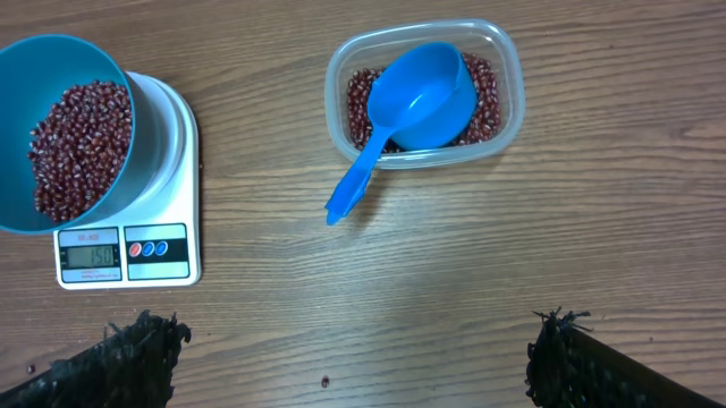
Q: Sighting down the gripper, is the small blue scoop near [422, 100] within 3 centimetres of that line?
A: no
Q: Tell me the end-effector-frame translation to the blue bowl near [49, 62]. Roughly is fine.
A: To get to the blue bowl near [49, 62]: 28 centimetres to the left, 5 centimetres up and 28 centimetres forward.
Q: For the next grasp on the white scale near [134, 249], shift left or shift right?
A: It's left for the white scale near [134, 249].
Q: Would the hand remain short of the small blue scoop near [422, 100] following a 50 centimetres forward move along its axis?
A: no
